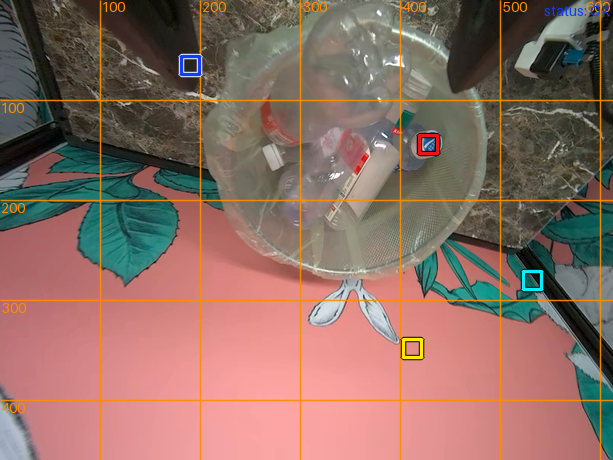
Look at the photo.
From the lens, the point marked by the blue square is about 8.8 cm away.
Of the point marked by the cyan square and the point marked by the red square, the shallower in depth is the point marked by the red square.
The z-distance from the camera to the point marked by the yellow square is 45.0 cm.
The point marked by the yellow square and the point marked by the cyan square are 47.0 cm apart.
